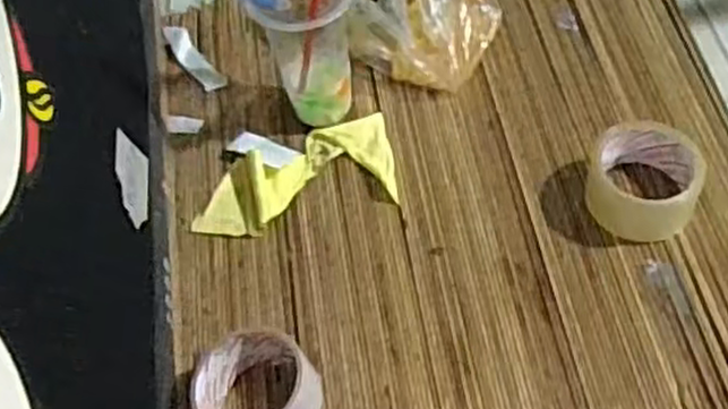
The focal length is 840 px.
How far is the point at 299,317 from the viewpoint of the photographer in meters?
0.690

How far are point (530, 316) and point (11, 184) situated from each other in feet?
1.267

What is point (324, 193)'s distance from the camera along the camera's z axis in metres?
0.760

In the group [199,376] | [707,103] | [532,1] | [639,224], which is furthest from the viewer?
[532,1]

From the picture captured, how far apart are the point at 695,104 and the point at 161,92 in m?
0.519

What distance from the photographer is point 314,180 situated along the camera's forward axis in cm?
76.6

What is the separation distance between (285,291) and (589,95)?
1.130ft

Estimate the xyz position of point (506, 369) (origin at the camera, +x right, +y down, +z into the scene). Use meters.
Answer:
(0.110, 0.128, 0.643)

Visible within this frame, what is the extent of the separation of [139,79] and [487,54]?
1.092 feet

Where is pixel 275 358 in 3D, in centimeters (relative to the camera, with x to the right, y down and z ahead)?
(-6.8, 11.9, 65.7)

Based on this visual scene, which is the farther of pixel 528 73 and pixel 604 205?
pixel 528 73

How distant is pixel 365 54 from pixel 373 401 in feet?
1.158

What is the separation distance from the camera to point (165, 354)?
2.117 feet

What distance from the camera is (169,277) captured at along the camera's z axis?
0.701 m

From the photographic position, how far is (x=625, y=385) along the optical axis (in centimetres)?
62.5

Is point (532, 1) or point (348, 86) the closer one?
point (348, 86)

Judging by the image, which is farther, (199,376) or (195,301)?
(195,301)

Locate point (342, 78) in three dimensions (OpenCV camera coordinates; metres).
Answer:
(-0.019, -0.115, 0.768)

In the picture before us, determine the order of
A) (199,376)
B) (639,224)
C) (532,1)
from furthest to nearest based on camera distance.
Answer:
(532,1), (639,224), (199,376)

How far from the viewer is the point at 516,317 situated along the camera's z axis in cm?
66.5

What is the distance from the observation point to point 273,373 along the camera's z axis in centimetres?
66.4

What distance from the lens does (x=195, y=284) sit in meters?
0.716

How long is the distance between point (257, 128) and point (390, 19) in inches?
6.57
